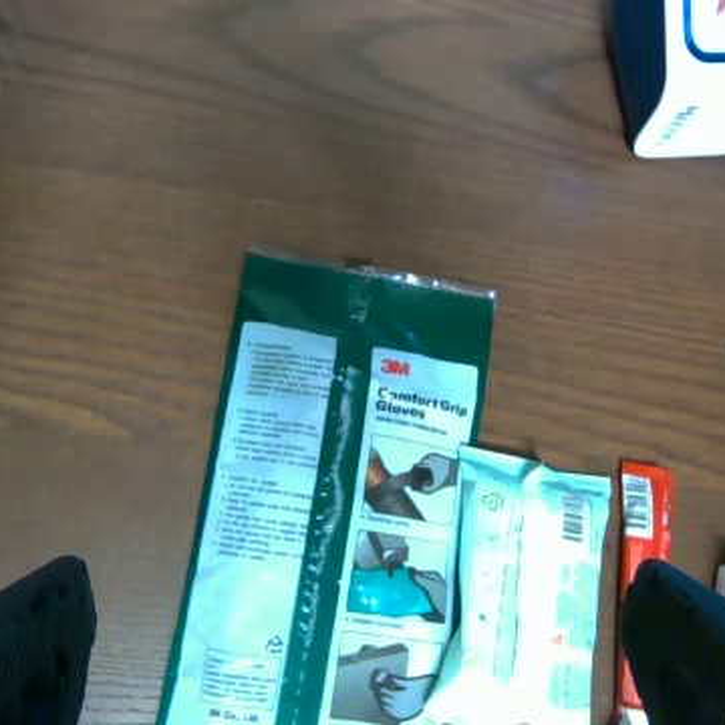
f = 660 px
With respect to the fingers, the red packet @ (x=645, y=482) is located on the right.
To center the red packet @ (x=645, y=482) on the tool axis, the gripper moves 159 mm right and 142 mm down.
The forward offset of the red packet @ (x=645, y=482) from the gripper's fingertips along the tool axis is 220 mm.
